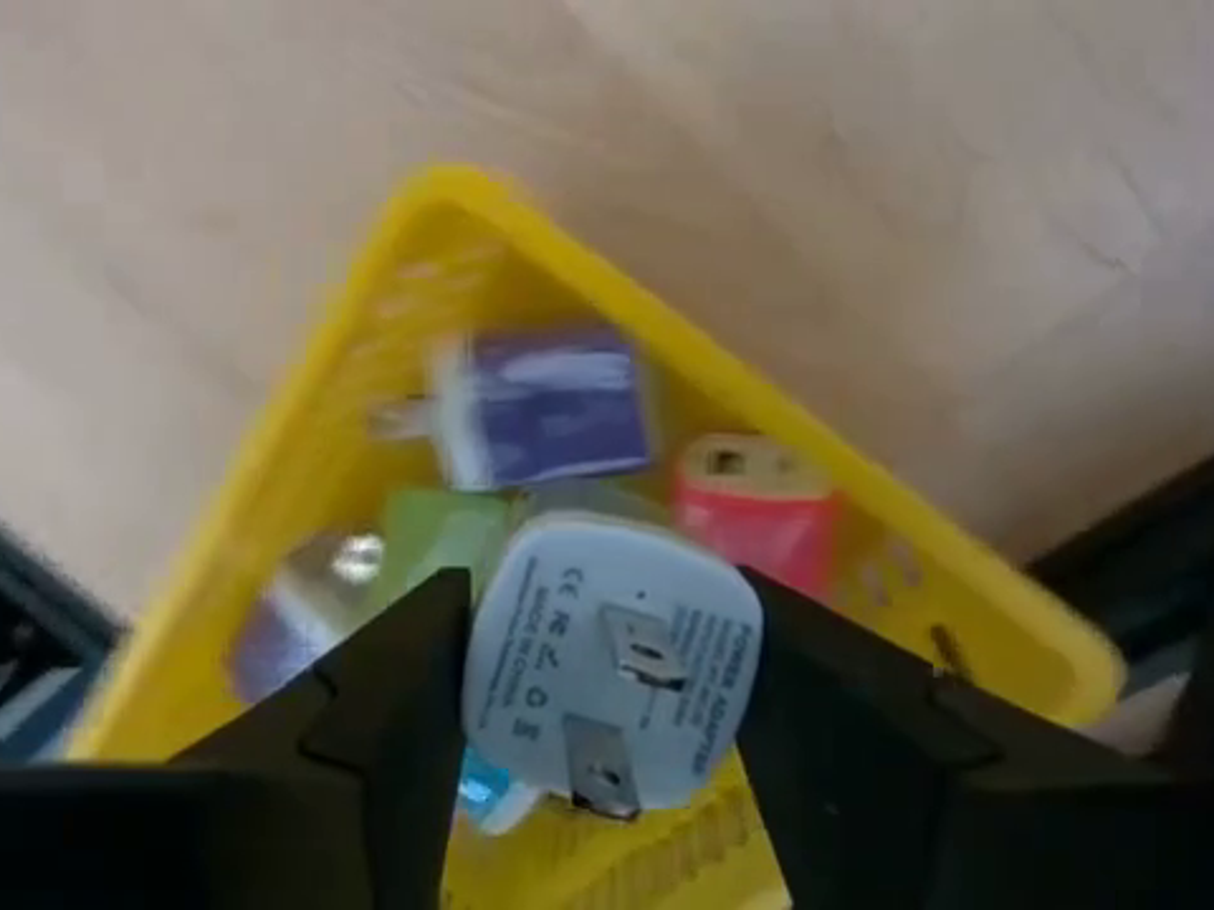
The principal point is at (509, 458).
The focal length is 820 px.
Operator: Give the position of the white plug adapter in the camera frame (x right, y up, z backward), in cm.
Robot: [0.9, -2.1, -8.4]
